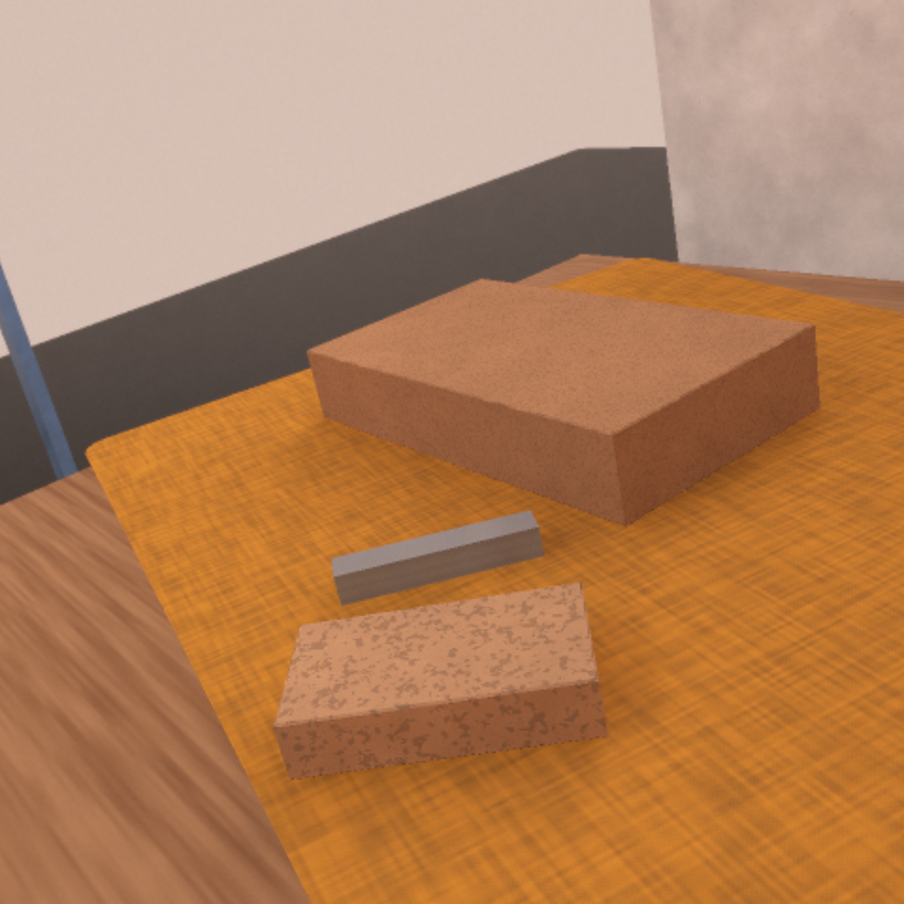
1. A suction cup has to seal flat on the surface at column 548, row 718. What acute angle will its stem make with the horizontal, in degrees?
0°
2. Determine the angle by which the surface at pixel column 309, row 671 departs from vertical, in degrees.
90°
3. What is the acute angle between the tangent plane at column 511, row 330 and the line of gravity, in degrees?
90°
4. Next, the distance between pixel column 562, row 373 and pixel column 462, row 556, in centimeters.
12 cm
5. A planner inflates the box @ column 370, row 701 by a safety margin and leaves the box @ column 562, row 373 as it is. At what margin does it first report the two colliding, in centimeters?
8 cm
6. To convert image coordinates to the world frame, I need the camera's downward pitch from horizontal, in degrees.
24°
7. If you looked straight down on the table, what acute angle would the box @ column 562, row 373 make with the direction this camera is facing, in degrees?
33°
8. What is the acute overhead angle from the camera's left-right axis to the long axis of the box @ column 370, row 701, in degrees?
1°
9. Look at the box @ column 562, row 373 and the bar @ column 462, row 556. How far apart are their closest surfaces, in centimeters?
3 cm
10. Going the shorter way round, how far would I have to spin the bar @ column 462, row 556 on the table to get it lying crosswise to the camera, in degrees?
9°
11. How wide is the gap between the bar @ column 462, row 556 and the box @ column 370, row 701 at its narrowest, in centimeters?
5 cm
